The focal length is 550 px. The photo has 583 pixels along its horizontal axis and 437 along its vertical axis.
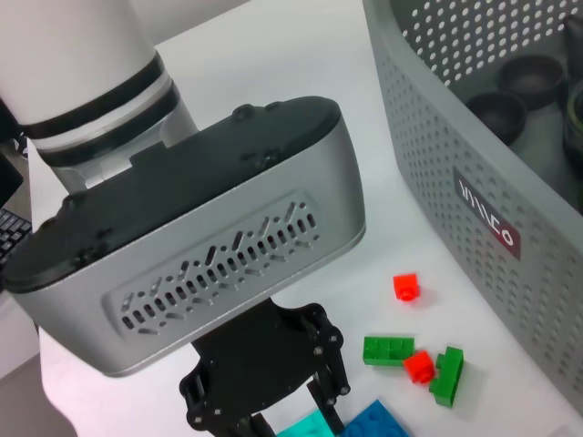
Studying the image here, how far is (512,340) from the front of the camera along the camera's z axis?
33.6 cm

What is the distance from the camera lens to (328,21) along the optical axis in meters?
0.595

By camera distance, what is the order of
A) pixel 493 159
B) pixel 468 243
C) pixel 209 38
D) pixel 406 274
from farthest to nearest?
pixel 209 38 > pixel 406 274 > pixel 468 243 > pixel 493 159

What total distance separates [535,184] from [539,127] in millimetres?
236

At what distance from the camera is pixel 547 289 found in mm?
250

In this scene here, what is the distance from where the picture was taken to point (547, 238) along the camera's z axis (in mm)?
224

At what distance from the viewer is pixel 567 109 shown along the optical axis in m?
0.379

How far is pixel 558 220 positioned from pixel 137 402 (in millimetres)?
298

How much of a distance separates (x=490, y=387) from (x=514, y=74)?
0.249 meters

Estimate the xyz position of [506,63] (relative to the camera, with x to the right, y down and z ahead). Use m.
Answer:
(0.165, -0.125, 0.439)

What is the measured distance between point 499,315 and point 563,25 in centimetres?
24.9

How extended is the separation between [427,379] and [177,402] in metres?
0.166

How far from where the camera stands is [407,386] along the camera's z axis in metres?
0.337

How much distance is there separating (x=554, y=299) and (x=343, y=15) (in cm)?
43.5

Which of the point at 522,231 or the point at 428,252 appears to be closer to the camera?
the point at 522,231

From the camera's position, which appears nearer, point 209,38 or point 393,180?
point 393,180

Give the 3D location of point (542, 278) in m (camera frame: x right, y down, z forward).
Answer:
(0.109, 0.025, 0.248)

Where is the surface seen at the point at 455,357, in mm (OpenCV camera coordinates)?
(93, 79, 325)

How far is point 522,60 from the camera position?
43.8 cm

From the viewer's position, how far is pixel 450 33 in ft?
1.327

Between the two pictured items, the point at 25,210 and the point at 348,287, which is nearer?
the point at 348,287

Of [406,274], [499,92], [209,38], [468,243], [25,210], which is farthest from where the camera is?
[25,210]

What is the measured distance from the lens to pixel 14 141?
72.64 inches
